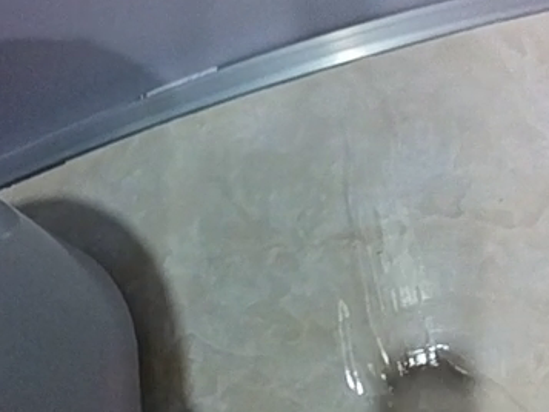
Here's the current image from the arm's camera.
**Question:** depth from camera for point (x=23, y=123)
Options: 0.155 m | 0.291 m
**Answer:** 0.291 m

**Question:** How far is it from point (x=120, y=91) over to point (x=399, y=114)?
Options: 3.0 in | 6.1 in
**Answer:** 6.1 in

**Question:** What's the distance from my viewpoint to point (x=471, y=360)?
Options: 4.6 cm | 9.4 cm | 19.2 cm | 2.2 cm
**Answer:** 19.2 cm

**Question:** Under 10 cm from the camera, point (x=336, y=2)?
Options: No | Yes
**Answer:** No

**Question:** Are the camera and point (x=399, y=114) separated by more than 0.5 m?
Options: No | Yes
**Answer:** No

